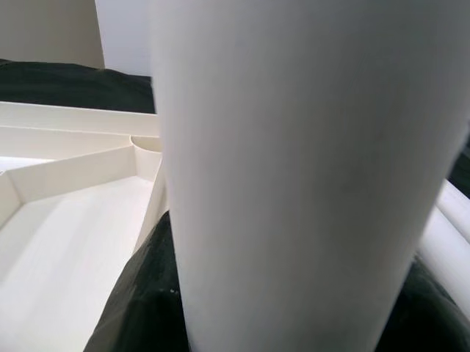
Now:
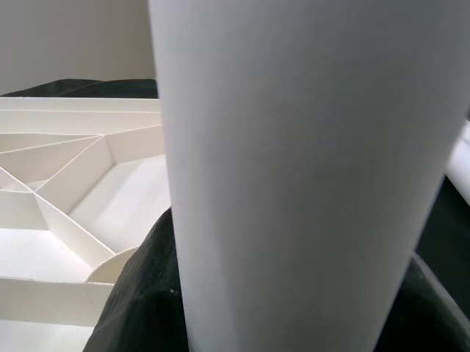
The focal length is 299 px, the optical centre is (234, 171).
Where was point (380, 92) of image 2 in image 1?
out of view
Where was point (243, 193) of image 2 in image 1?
out of view
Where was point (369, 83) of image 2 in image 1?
out of view
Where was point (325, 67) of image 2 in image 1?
out of view
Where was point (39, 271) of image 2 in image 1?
out of view
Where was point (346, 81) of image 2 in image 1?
out of view
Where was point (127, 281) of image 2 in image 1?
on the gripper
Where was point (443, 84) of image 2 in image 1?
out of view
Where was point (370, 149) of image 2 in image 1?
out of view
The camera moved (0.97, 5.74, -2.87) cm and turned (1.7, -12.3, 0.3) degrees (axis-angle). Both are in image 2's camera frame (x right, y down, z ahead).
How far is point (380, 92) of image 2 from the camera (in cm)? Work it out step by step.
Same point in image 1: out of view, so can't triangulate
Estimated depth ≈ 4.2 cm
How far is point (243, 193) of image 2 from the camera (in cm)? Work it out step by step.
Same point in image 1: out of view, so can't triangulate
Estimated depth ≈ 5.0 cm
